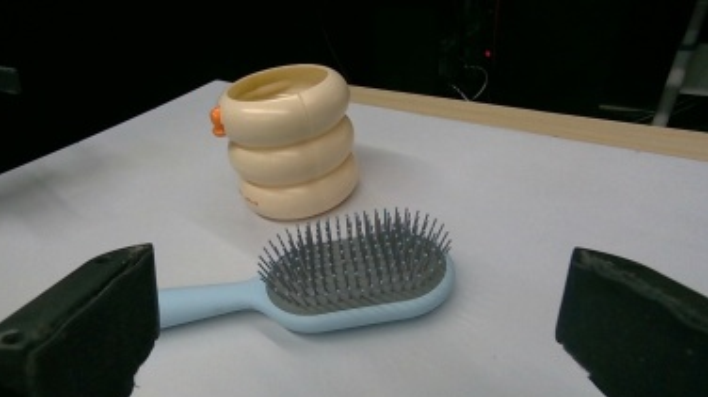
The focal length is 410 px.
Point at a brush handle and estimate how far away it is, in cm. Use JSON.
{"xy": [193, 303], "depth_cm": 25.4}
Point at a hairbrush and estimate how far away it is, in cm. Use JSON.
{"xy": [356, 269], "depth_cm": 23.6}
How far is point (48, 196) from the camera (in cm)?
44.6
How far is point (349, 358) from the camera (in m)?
0.223
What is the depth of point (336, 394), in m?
0.208
